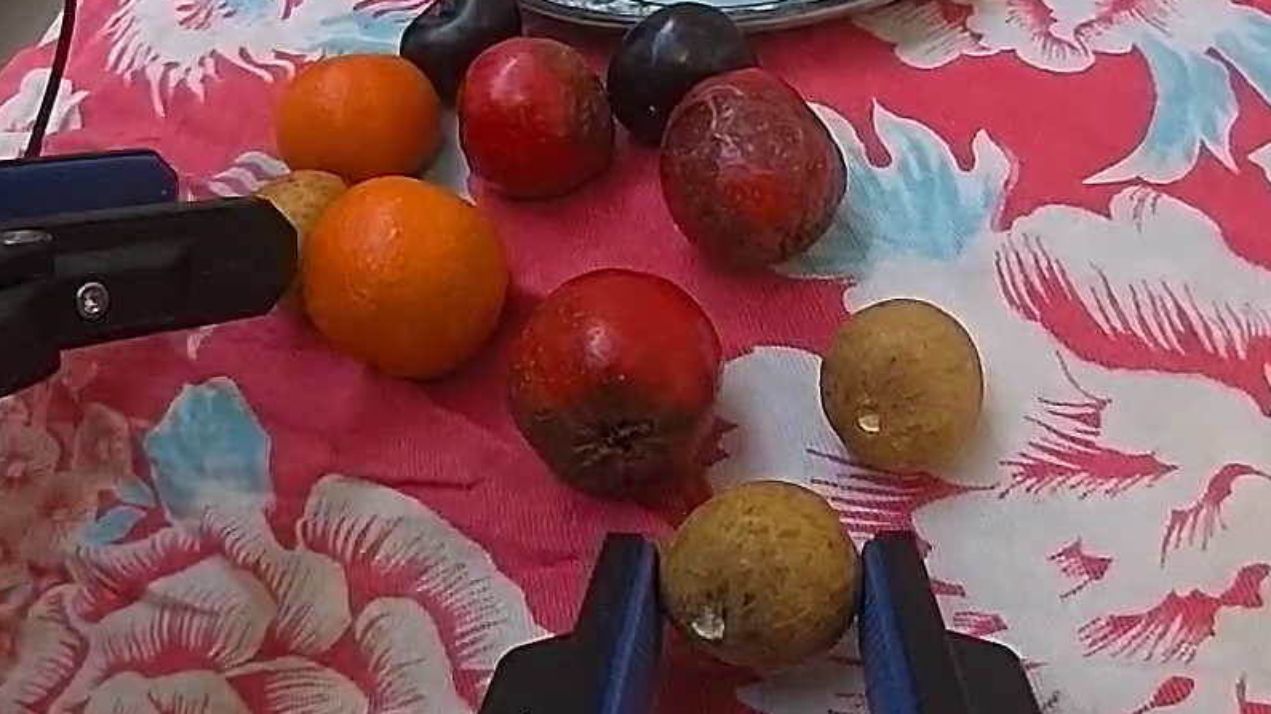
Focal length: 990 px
[request] Grasp planning: width of the small brown fruit seen at column 758, row 574 (cm)? Leave out the unit.
[reply] 2.3
[request] whats closer to the camera the small brown fruit seen at column 758, row 574 or the red fruit seen at column 616, row 357
[reply] small brown fruit
[request] I'm curious how wide the red fruit seen at column 616, row 357 is. [cm] Leave out the unit.
[reply] 2.9
